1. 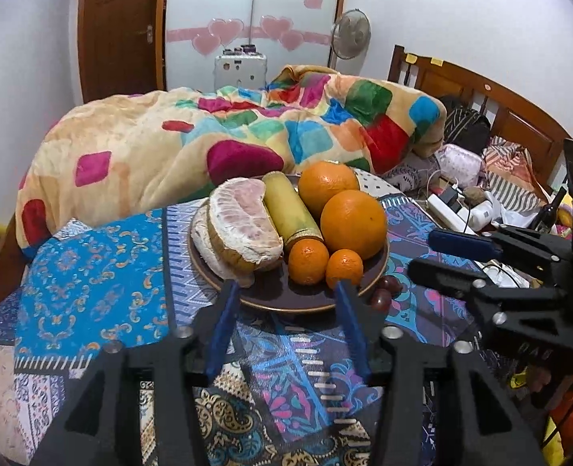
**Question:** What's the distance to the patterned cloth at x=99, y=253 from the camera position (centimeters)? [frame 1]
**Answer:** about 21.4 centimeters

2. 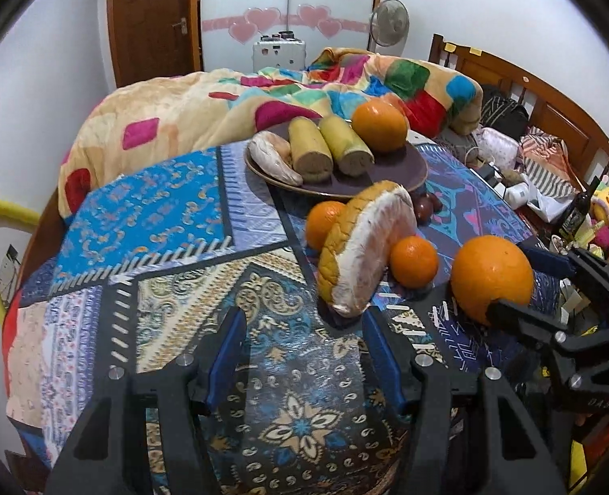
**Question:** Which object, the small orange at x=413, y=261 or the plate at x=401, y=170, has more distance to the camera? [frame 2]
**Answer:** the plate

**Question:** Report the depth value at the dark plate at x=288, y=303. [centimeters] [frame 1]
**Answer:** about 17.9 centimeters

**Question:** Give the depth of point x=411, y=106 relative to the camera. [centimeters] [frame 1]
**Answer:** about 54.7 centimeters

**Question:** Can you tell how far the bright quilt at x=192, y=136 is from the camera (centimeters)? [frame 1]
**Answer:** about 44.4 centimeters

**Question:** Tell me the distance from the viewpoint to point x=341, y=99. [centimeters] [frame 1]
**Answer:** about 70.6 centimeters

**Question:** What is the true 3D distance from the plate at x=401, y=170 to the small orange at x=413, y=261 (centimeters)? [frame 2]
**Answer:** about 14.1 centimeters

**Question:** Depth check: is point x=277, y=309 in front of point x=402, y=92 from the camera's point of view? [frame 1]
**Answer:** yes

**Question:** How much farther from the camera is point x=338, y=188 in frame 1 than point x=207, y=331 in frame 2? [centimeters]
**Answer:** 9.9 centimeters

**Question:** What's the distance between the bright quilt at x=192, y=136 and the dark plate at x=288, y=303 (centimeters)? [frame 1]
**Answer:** about 40.8 centimeters

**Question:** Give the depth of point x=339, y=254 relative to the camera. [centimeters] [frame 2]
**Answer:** about 13.0 centimeters

